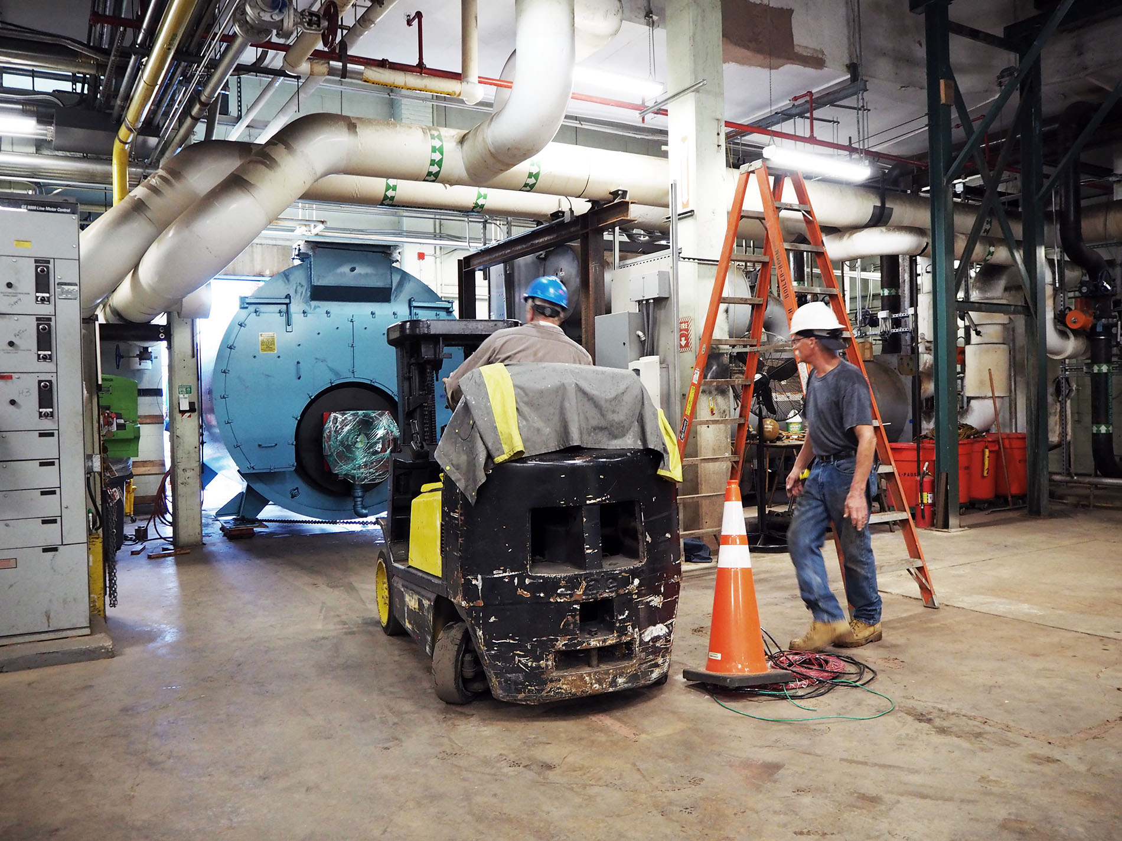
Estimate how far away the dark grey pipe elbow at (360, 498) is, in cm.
810.9
